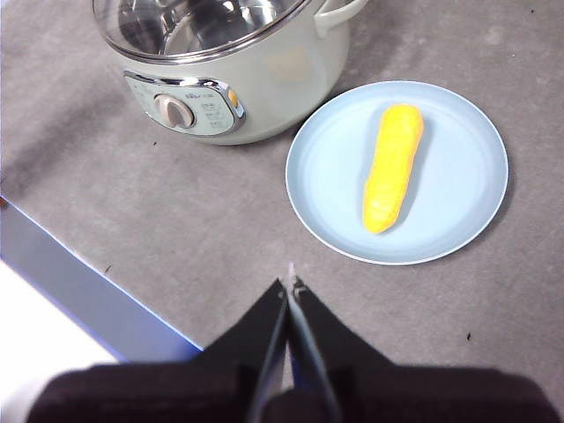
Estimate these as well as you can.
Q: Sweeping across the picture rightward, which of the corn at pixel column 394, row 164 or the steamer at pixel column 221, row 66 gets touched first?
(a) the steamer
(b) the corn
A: (a)
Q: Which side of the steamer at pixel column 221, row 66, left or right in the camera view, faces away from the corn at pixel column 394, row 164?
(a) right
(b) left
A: (b)
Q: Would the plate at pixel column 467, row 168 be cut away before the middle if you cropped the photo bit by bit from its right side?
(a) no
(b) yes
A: (b)
